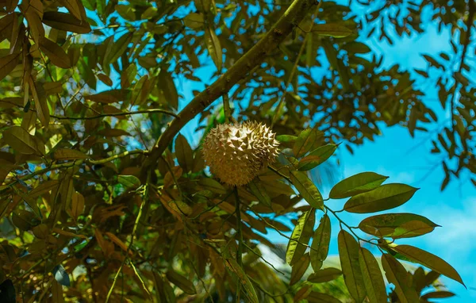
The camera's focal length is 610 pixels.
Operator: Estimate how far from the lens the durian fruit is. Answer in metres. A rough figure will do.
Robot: 1.3
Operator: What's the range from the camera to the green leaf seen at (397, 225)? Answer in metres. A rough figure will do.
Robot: 1.1
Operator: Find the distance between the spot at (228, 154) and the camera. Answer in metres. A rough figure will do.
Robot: 1.3
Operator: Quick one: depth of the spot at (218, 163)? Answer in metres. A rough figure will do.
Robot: 1.3
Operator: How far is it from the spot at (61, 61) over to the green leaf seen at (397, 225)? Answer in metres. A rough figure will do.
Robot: 0.7
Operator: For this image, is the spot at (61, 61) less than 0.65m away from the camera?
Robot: no
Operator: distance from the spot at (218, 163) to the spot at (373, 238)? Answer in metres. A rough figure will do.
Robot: 0.4
